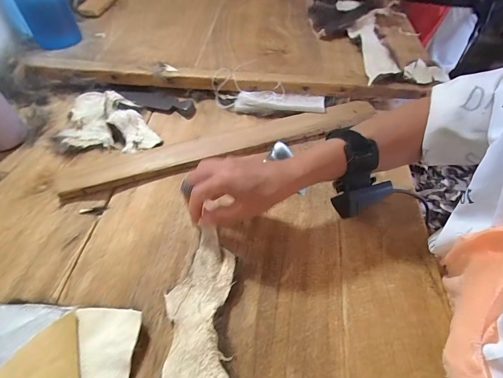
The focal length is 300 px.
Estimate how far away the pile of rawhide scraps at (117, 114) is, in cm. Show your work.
Endpoints: (56, 136), (162, 140)
Physical size ≈ 17.2 cm
Apparent size = √((162 - 56)² + (140 - 136)²) = 106 px
Depth = focal length · physical size / apparent size = 300 · 17.2 / 106 = 48.7 cm
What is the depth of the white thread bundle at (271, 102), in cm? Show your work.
Endpoints: (219, 104), (324, 101)
Physical size ≈ 18.1 cm
Apparent size = √((324 - 219)² + (104 - 101)²) = 105 px
Depth = focal length · physical size / apparent size = 300 · 18.1 / 105 = 51.7 cm
